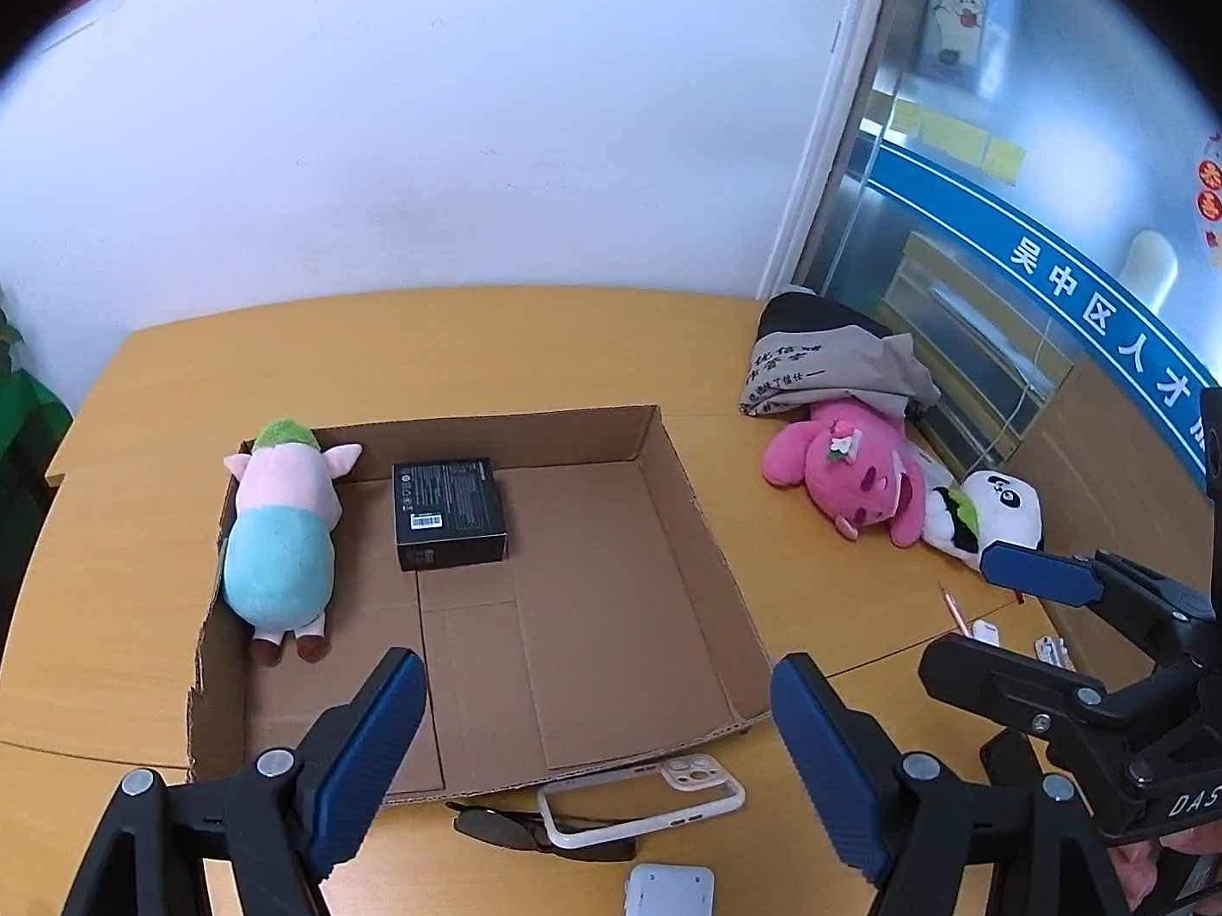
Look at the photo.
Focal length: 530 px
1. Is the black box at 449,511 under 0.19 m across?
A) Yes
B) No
A
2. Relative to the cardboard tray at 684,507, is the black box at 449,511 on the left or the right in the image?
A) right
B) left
B
